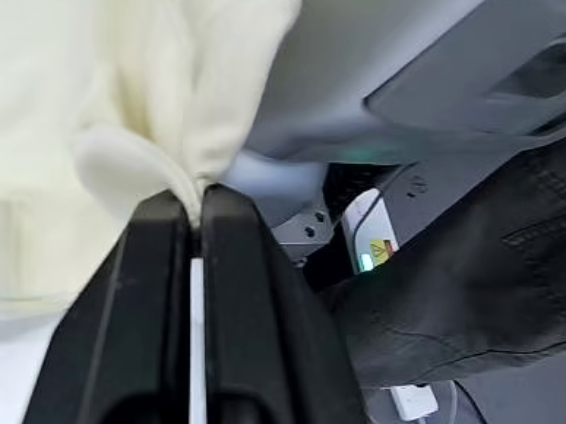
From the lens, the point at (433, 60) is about 157 mm away.
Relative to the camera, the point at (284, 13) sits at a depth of 89 mm.
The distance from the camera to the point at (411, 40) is 150 mm.
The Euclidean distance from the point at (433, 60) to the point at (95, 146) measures 119 mm.
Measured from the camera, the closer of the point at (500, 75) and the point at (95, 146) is the point at (95, 146).
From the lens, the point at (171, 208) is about 79 mm away.
